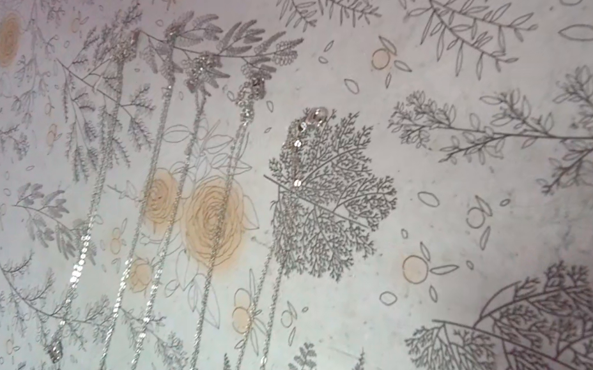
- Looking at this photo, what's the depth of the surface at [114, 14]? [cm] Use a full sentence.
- From the lens, the surface at [114, 14] is about 27.1 cm away.
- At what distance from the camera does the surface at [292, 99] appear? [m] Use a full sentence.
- The surface at [292, 99] has a depth from the camera of 0.183 m.
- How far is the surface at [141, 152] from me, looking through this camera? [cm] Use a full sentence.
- The surface at [141, 152] has a depth from the camera of 24.0 cm.
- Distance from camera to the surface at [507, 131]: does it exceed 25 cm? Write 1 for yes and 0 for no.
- 0
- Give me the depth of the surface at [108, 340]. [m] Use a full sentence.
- The surface at [108, 340] sits 0.241 m from the camera.
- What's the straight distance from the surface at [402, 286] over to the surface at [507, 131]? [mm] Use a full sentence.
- The estimated distance from the surface at [507, 131] to the surface at [402, 286] is 58 mm.
